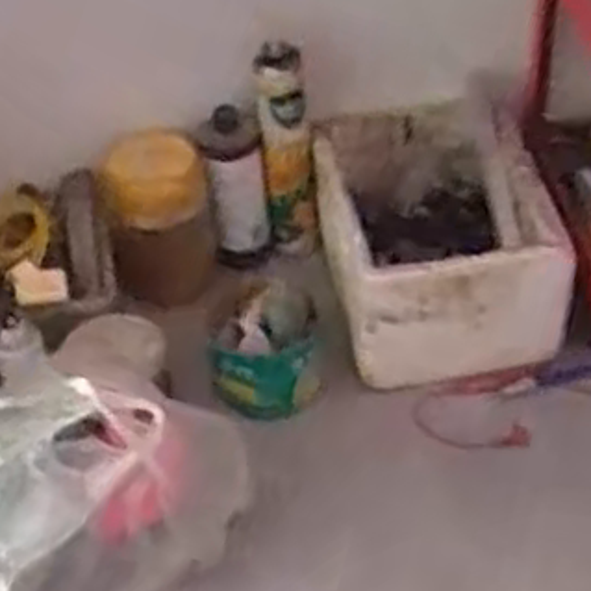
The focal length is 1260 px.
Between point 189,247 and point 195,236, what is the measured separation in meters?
0.016

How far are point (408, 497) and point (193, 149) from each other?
496 millimetres

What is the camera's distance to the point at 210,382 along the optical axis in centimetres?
147.8

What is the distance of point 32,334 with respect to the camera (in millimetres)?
1441

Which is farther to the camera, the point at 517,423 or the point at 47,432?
the point at 517,423

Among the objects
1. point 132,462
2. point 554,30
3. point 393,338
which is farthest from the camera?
point 554,30

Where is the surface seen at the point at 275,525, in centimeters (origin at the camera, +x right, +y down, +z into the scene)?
(-2.6, 29.1, 158.7)

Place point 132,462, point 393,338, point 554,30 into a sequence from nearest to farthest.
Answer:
1. point 132,462
2. point 393,338
3. point 554,30

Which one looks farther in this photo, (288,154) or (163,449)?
(288,154)

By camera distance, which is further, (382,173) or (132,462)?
(382,173)

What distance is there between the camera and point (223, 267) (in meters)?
1.626

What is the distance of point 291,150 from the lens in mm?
1544

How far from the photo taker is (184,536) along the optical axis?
4.301 ft

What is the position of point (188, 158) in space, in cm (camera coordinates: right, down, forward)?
(-13.0, -16.5, 156.5)

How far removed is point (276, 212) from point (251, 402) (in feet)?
0.899

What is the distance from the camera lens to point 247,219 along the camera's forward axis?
1.594m

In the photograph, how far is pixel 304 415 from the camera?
1.535 meters

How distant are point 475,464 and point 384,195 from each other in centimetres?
38.9

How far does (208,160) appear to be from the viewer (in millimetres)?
1554

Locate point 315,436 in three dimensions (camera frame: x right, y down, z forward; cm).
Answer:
(2.5, 17.2, 154.1)

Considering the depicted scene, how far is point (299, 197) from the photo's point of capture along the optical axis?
157.5cm

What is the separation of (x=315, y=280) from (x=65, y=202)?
31.9 cm

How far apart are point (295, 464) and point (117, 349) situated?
26.1 centimetres
